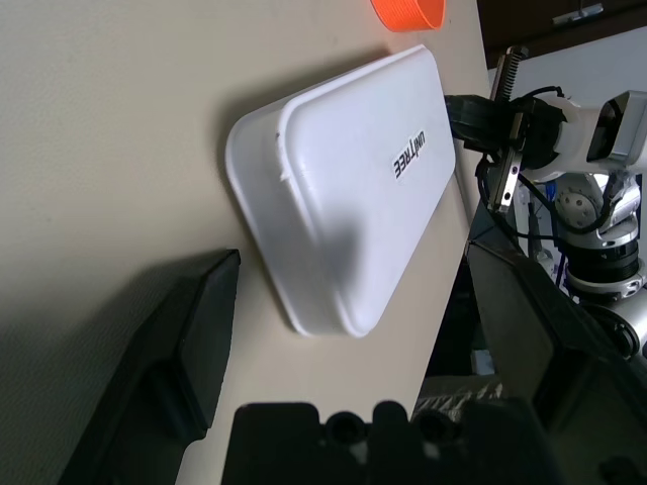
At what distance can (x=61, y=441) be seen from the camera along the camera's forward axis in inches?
3.70

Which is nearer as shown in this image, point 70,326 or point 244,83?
point 70,326

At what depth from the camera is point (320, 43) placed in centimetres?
20.3

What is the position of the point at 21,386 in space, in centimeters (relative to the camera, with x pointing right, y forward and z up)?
(-6.7, 8.7, -3.1)

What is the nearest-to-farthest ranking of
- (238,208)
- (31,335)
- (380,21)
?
(31,335) → (238,208) → (380,21)

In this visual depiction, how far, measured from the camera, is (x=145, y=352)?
7.9 cm

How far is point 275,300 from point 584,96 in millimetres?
2441

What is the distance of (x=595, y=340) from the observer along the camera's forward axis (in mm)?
76

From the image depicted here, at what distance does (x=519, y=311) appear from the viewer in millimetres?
94

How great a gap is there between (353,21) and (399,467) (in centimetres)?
24.4

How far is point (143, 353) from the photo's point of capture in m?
0.08

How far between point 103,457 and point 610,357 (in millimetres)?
87

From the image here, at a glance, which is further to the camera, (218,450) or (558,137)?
(558,137)

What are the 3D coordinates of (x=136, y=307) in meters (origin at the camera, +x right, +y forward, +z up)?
(-0.053, 0.112, -0.018)

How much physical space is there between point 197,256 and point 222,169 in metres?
0.03

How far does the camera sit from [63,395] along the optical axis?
0.10 metres

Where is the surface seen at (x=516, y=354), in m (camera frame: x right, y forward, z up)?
(0.046, 0.095, -0.026)

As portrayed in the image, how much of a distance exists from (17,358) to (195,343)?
0.126 feet

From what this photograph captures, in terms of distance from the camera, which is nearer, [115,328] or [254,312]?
[115,328]

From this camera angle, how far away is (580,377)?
7.6 centimetres

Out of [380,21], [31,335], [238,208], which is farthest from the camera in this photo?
[380,21]

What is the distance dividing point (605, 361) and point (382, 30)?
266mm

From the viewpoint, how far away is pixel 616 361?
7.1cm
